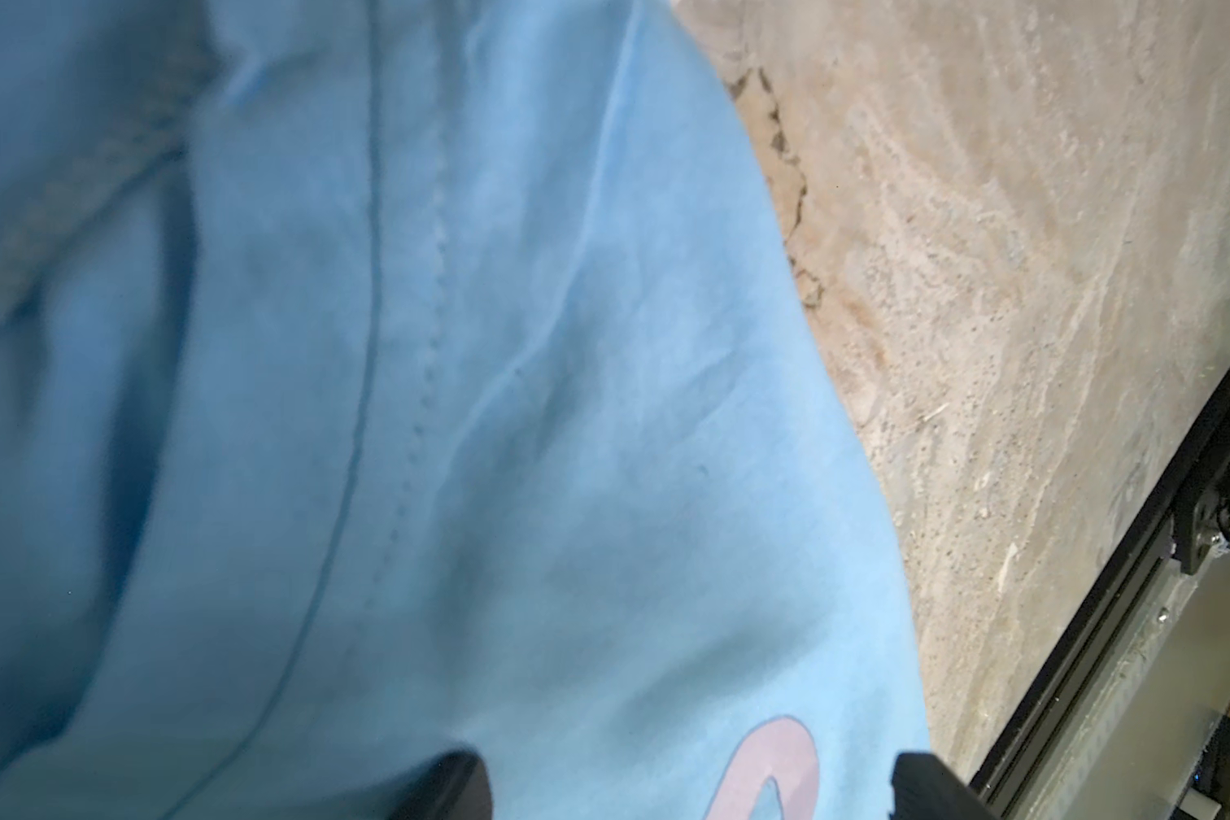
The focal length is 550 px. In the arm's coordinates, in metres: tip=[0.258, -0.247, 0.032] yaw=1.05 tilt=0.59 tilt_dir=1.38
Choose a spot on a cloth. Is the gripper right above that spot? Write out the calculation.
Cloth: pixel (390, 460)
Going straight down, the gripper lands at: (653, 724)
Offset right in the image ≈ -0.037 m
Offset up in the image ≈ 0.055 m
Image right, in the arm's axes = (cos(yaw), sin(yaw)) = (cos(1.05), sin(1.05)) = (0.498, 0.867)
Image up, in the arm's axes = (-sin(yaw), cos(yaw)) = (-0.867, 0.498)
Move = offset right * image right + offset up * image up = -0.037 * (0.498, 0.867) + 0.055 * (-0.867, 0.498) = (-0.066, -0.005) m
Goal = tip + move = (0.258, -0.247) + (-0.066, -0.005) = (0.192, -0.252) m
Length of the move = sqrt((-0.066)^2 + (-0.005)^2) = 0.066 m
Lined up (within 0.02 m)? 0.066 >= 0.02, so no
